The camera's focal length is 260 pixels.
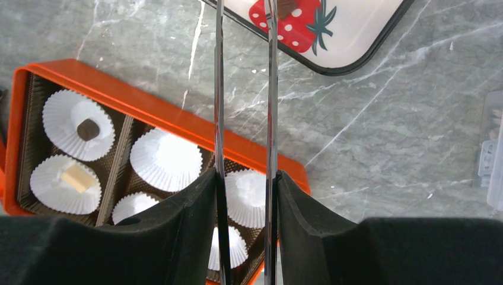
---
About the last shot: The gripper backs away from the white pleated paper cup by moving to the right.
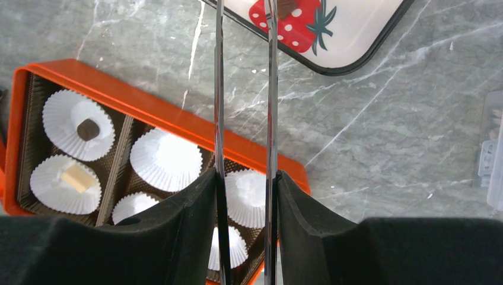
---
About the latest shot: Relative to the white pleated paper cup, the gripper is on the right.
